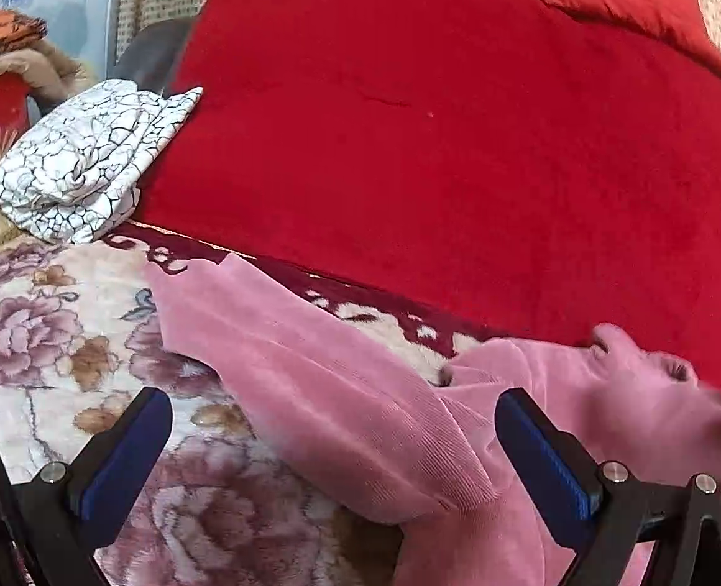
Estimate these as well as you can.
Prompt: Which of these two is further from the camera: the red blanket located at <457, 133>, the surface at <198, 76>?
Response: The surface at <198, 76>

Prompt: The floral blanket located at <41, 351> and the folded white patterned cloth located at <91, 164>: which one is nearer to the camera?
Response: The floral blanket

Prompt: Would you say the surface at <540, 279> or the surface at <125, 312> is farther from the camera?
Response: The surface at <540, 279>

